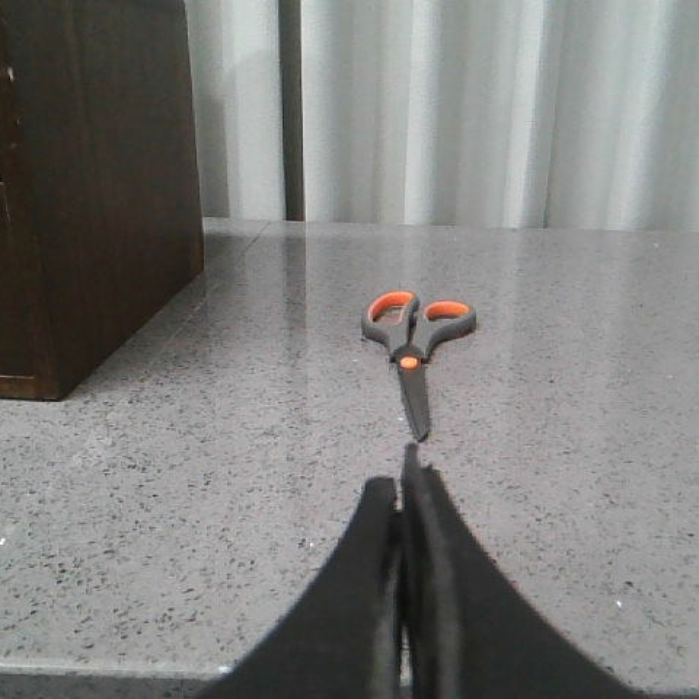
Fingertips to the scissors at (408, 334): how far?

approximately 35.4 cm

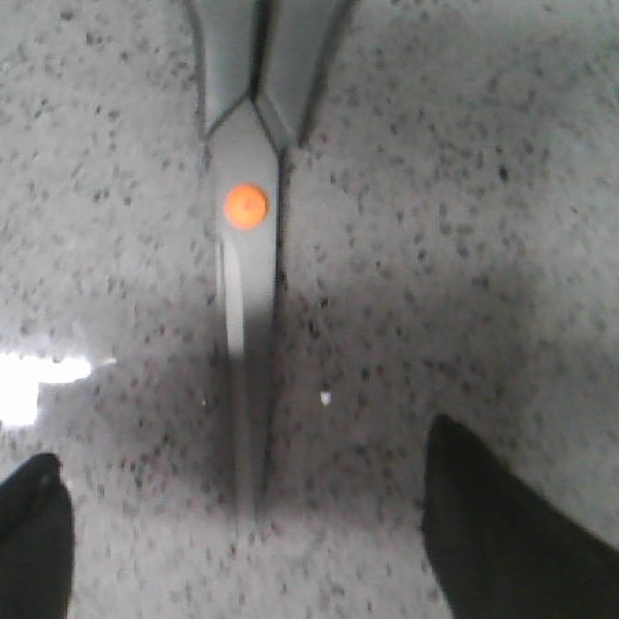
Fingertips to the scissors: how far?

approximately 10.0 cm

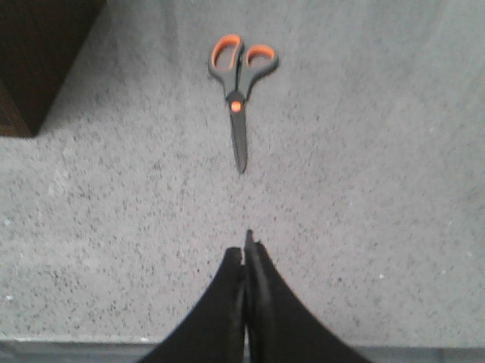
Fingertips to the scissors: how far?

approximately 31.9 cm

